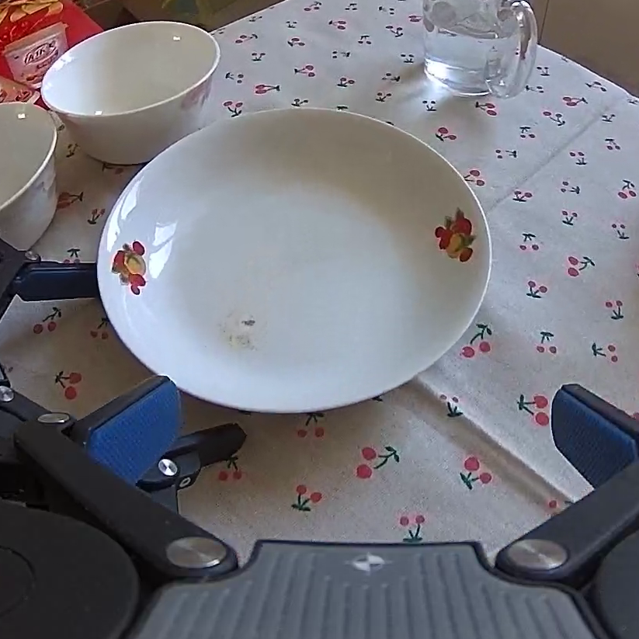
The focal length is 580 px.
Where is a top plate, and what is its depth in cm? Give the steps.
Position in the image: (290, 260)
Endpoints: (98, 260), (490, 260)
Size in the image = 490 - 98 = 392 px
True size: about 17.6 cm
Depth = focal length * true size / size in the image = 580 * 17.6 / 392 = 26.0 cm
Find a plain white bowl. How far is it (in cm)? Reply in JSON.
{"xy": [130, 92], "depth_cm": 35.4}
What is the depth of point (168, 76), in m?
0.348
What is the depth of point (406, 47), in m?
0.423
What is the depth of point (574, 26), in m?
1.054
